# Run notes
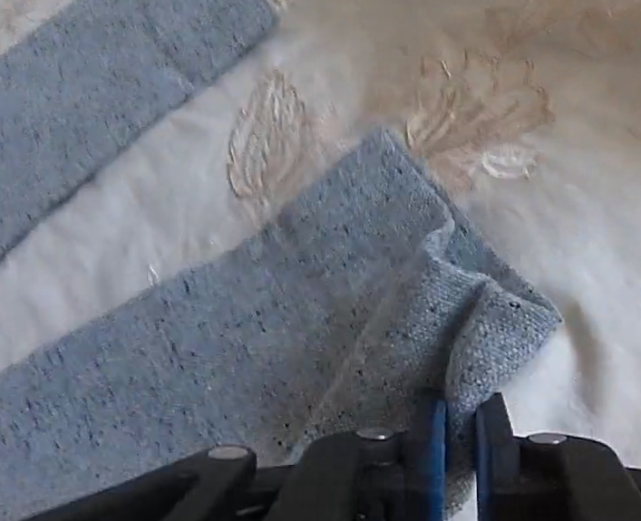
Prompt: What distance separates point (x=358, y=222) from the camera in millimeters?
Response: 226 millimetres

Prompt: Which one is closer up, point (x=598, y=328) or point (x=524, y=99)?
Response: point (x=598, y=328)

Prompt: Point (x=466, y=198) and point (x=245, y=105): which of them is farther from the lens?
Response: point (x=245, y=105)

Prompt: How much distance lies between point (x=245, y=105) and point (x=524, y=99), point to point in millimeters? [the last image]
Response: 123 millimetres

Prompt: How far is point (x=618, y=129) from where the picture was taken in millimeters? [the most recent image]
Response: 199 millimetres

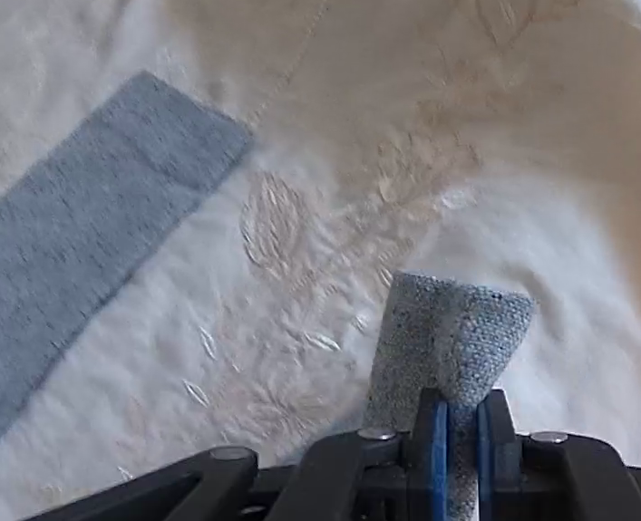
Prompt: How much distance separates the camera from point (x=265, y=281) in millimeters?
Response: 353 millimetres

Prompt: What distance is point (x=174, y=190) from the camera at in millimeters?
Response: 403 millimetres

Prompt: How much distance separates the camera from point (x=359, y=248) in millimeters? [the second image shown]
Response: 337 millimetres

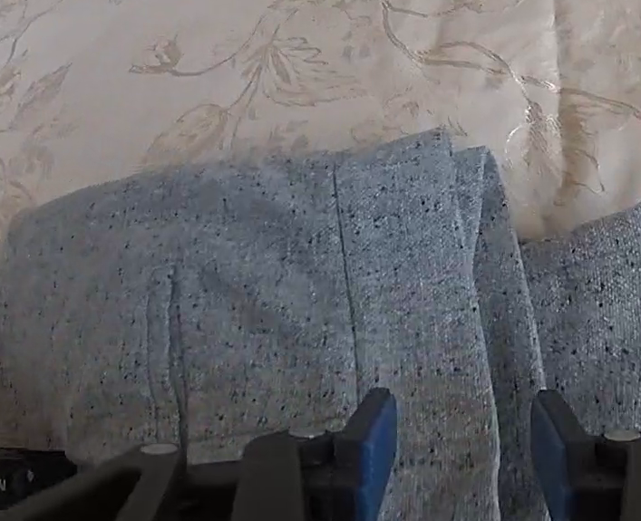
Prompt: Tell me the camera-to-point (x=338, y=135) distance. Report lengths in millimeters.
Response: 291 millimetres

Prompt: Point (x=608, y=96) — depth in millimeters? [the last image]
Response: 240 millimetres

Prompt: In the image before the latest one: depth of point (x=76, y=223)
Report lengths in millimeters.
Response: 418 millimetres

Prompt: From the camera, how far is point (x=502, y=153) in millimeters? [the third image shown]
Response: 249 millimetres

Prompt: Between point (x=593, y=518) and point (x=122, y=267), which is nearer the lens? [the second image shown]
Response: point (x=593, y=518)

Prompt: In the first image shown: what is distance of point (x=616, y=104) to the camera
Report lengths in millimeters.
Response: 201 millimetres

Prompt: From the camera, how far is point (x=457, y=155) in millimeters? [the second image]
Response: 338 millimetres

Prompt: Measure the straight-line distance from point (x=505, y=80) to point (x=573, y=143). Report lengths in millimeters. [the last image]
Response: 46 millimetres

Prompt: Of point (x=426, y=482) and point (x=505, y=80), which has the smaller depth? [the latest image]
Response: point (x=426, y=482)

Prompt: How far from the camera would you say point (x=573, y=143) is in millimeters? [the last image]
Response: 238 millimetres

